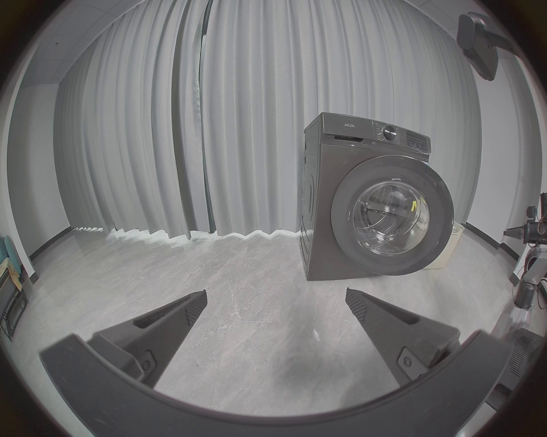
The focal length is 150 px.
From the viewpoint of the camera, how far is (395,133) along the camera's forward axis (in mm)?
439

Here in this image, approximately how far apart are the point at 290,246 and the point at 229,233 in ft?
1.86

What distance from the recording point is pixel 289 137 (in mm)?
972

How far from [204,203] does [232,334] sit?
0.98 m

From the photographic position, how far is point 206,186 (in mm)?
1124

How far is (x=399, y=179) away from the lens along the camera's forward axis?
0.54 meters

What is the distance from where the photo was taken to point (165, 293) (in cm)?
68.9

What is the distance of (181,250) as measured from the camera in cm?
109.4

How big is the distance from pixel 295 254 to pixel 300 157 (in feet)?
2.31

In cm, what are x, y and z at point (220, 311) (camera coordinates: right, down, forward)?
(-25.3, 46.2, 62.9)

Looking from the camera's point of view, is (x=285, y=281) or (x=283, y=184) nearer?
(x=285, y=281)

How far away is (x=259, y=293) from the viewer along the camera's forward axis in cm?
74.1

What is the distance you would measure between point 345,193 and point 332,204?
0.227ft

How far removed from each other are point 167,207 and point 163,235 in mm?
463

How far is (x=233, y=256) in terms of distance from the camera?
3.417 feet

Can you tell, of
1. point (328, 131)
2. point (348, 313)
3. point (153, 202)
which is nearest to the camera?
point (328, 131)

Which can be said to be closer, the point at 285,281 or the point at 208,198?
the point at 285,281

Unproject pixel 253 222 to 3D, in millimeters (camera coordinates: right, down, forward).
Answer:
(-164, 41, 1293)

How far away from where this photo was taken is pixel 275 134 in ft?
3.25

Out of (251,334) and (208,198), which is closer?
(251,334)

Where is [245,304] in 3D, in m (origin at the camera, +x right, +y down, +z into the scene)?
(-0.134, 0.439, 0.673)

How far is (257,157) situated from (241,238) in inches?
27.08

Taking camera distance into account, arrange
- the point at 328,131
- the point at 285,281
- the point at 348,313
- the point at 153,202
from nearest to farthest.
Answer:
the point at 328,131 → the point at 348,313 → the point at 285,281 → the point at 153,202
